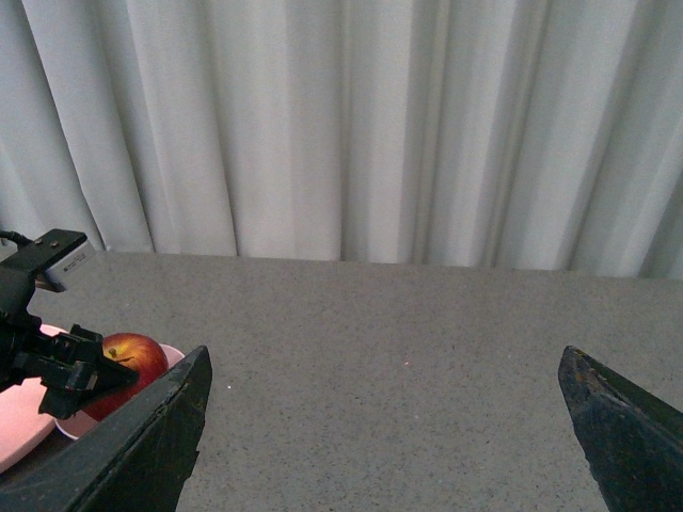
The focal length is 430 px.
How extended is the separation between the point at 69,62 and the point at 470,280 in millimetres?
640

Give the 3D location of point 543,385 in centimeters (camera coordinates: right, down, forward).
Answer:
(22.7, 14.0, 47.6)

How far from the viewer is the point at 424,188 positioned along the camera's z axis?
2.235 ft

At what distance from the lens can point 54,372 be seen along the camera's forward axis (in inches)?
11.91

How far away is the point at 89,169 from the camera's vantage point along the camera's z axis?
0.628 meters

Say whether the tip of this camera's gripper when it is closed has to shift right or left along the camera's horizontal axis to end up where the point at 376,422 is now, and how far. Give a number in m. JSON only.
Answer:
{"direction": "right", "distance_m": 0.027}

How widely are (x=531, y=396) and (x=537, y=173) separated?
1.153 feet

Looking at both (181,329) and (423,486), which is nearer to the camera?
(423,486)

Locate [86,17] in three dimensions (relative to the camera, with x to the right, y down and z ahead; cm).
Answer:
(-32.7, -31.2, 53.9)

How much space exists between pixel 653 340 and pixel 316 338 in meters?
0.435

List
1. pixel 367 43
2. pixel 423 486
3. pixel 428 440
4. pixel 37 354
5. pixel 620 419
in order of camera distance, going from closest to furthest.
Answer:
pixel 620 419 < pixel 37 354 < pixel 423 486 < pixel 428 440 < pixel 367 43

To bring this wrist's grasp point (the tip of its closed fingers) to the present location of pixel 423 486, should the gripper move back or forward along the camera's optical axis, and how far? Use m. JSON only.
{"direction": "forward", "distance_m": 0.272}

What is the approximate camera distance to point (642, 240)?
2.164 ft

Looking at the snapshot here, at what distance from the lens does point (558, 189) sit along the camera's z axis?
2.097 ft

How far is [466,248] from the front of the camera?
2.308 ft

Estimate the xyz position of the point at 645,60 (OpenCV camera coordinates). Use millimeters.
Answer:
(406, -270, 565)

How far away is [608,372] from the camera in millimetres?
88

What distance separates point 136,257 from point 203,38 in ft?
1.220

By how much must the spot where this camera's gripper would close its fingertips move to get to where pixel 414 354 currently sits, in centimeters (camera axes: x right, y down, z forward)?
(8.1, 9.2, 41.8)

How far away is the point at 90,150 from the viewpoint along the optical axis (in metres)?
0.611

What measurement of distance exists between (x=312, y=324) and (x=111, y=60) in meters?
0.459

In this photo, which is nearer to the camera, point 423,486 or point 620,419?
point 620,419

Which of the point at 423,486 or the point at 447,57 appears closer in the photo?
the point at 423,486

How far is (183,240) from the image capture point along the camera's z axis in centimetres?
70.9

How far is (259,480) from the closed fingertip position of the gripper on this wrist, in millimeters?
336

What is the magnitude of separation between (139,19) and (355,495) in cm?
58.6

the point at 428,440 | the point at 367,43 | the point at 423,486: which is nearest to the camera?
the point at 423,486
